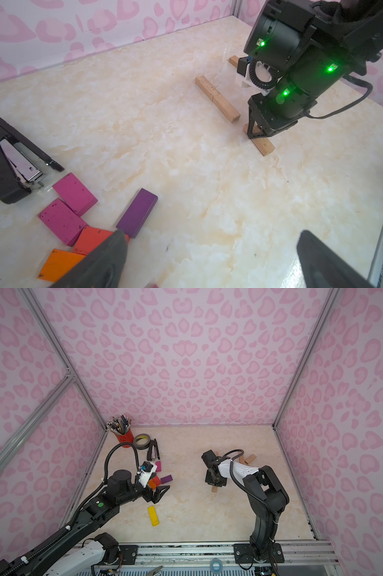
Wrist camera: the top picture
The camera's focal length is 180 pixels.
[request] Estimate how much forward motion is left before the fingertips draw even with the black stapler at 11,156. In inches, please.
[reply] 6.5 in
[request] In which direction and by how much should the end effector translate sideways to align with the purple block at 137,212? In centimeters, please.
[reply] Left by 10.8 cm
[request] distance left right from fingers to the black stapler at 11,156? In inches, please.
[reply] Left by 11.9 in
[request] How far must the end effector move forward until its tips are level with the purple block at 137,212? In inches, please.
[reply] 4.8 in
